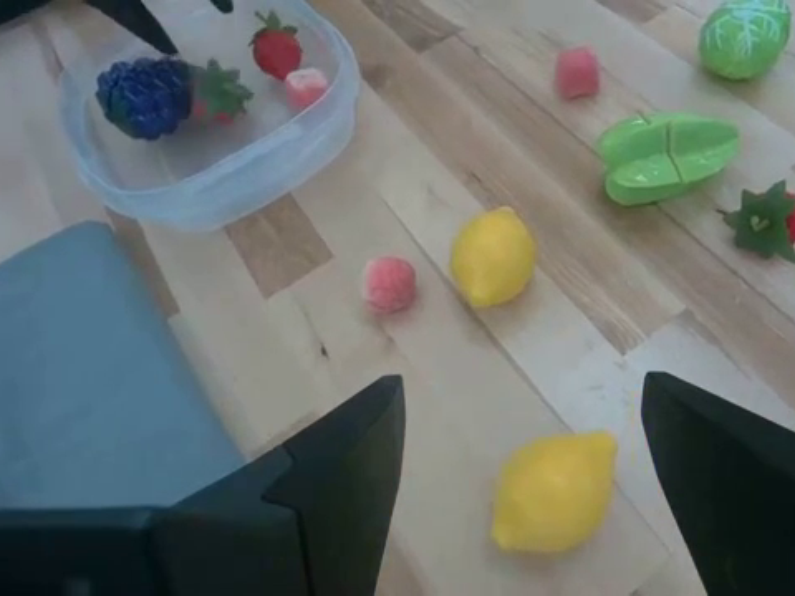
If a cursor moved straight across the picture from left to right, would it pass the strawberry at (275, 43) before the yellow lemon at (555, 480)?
yes
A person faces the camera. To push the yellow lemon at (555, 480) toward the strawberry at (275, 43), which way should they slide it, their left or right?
right
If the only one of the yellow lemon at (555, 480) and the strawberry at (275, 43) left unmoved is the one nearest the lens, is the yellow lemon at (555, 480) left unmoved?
yes
